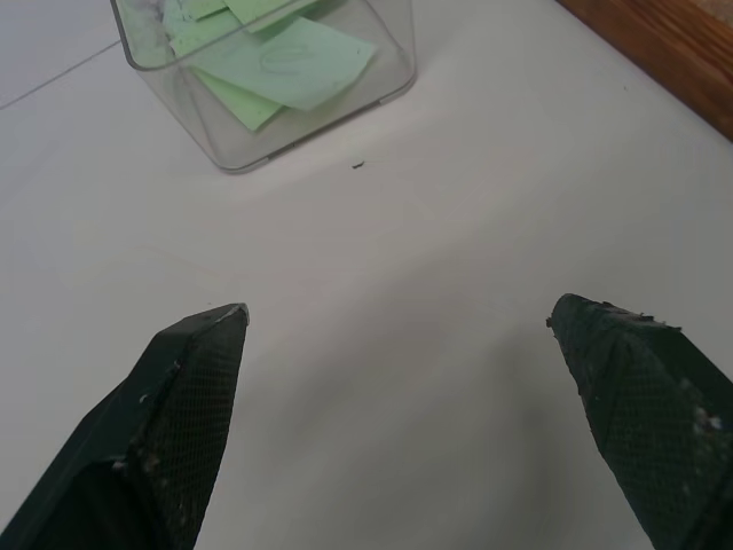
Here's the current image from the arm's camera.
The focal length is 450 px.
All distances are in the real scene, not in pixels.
The direct distance between the point at 661,68 and the point at 406,371 works out to 6 in.
Given the point at 704,395 and the point at 233,96, the farther one from the lens is the point at 233,96.
The depth of the point at 406,371 is 5 in.
Comparing how far the point at 686,139 and the point at 607,334 are from the camera, the farther is the point at 686,139.
